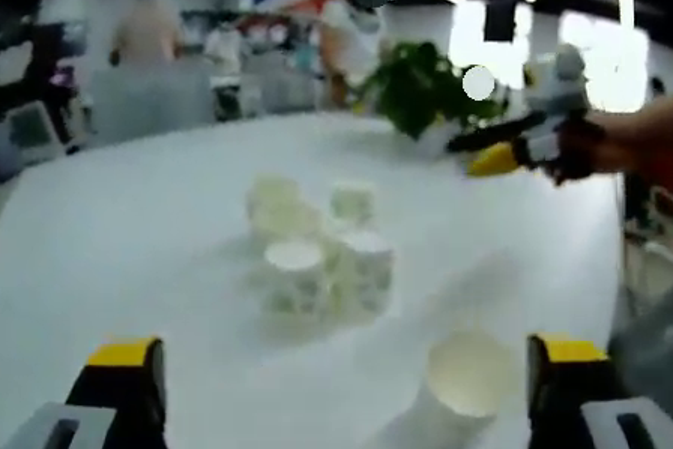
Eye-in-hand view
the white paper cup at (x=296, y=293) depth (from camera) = 27 cm
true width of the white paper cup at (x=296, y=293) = 5 cm
